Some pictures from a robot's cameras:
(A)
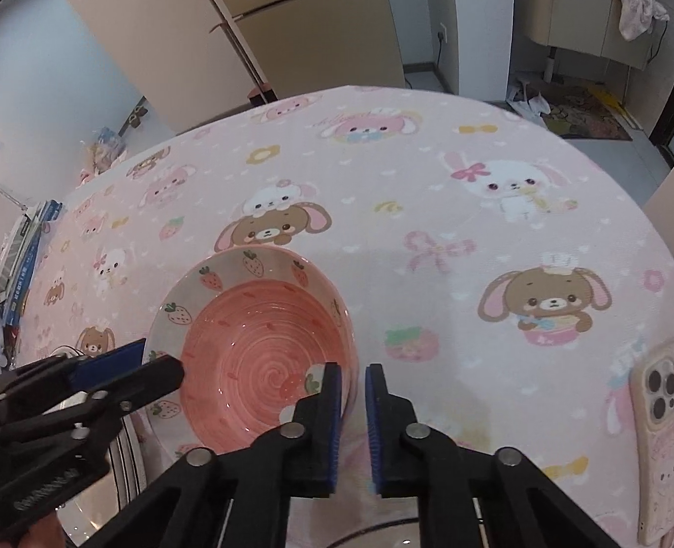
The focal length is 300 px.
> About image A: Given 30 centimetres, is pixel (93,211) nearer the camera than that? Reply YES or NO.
NO.
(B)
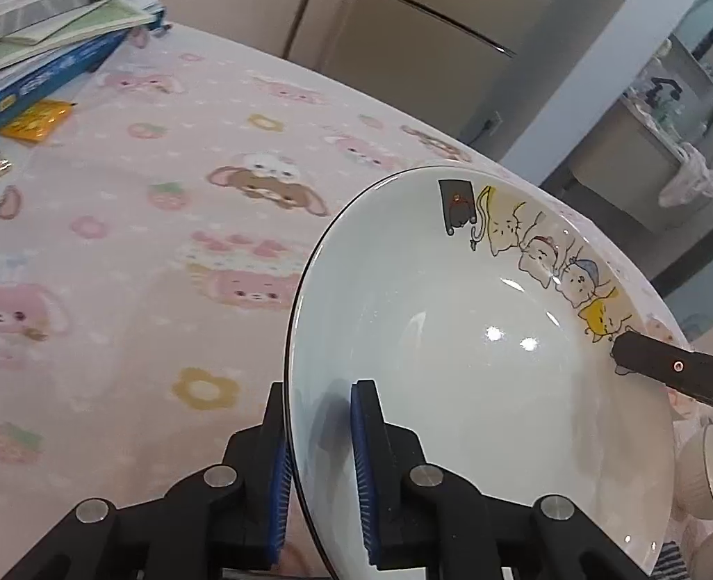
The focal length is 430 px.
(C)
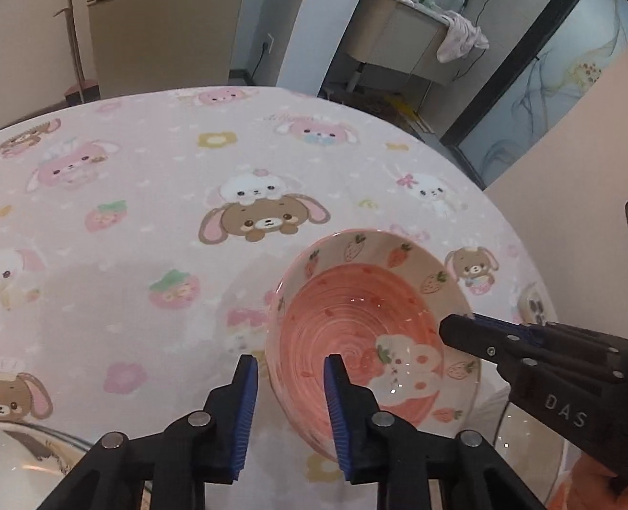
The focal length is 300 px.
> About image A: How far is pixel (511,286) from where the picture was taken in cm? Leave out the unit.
16.6
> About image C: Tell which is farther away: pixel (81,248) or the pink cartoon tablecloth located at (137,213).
pink cartoon tablecloth located at (137,213)
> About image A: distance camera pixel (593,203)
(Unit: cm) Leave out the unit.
17.0
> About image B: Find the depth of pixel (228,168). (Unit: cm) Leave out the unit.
32.7
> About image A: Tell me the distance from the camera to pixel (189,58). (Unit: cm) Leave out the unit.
115.3
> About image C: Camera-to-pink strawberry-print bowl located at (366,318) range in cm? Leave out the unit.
18.9
